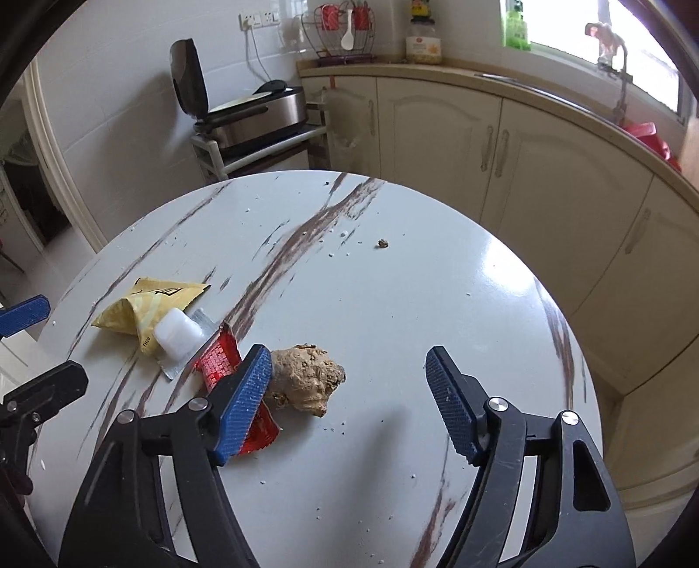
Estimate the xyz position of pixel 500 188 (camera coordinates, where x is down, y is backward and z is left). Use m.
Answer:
(-0.239, -0.585, -0.403)

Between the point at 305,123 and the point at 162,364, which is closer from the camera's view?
the point at 162,364

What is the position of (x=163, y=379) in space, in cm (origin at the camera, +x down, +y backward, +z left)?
(6.0, -12.9, 11.1)

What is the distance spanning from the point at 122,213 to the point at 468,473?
1062mm

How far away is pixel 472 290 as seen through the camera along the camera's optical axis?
153mm

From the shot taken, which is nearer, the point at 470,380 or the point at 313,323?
the point at 470,380

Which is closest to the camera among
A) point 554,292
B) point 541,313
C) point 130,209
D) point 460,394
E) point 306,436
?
point 460,394

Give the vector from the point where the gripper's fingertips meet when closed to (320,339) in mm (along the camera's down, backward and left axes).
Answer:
(-5, -13, 14)

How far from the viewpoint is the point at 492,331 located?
0.438 ft

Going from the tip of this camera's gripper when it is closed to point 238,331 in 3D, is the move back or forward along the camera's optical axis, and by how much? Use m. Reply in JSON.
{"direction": "forward", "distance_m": 0.021}

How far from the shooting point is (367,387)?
122 millimetres

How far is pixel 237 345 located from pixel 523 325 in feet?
0.553

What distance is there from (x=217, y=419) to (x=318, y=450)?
0.188 feet

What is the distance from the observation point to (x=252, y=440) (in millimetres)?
100

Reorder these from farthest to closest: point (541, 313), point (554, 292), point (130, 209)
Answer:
point (130, 209) → point (554, 292) → point (541, 313)

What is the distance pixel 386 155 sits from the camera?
0.805m

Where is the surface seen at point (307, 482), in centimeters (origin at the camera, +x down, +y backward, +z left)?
(8.8, -9.3, 1.6)

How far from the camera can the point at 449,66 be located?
0.785 metres

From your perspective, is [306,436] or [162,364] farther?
[162,364]

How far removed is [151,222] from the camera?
262mm

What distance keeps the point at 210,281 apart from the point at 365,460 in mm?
158

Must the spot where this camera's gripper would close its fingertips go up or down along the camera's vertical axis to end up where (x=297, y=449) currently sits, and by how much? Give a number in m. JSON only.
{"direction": "down", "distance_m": 0.040}

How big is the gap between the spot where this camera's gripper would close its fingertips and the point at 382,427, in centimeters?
4.0

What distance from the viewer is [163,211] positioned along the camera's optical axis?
0.899 feet

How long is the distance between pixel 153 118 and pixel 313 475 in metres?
0.988

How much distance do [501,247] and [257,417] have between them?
192 mm

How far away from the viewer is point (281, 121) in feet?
2.164
